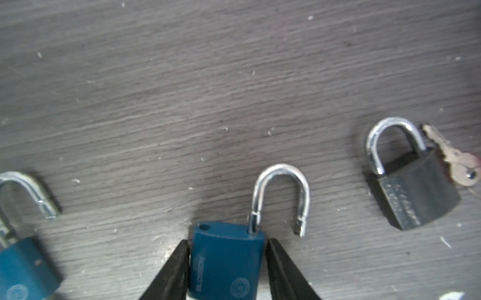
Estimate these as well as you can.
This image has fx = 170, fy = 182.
Turn the picture upside down. Is the blue padlock at (225, 262) now to the right or left of the black padlock at (416, 197)?
right
In image terms, which way, right or left, should the gripper shift to go from the blue padlock at (225, 262) over to the black padlock at (416, 197)?
right
Suppose the gripper picks items starting from the bottom of the frame and working up. Which of the blue padlock at (225, 262) or the black padlock at (416, 197) does it pick first?
the blue padlock
Working up from the photo's lower edge, would the blue padlock at (225, 262) be met later than the black padlock at (416, 197)?
no
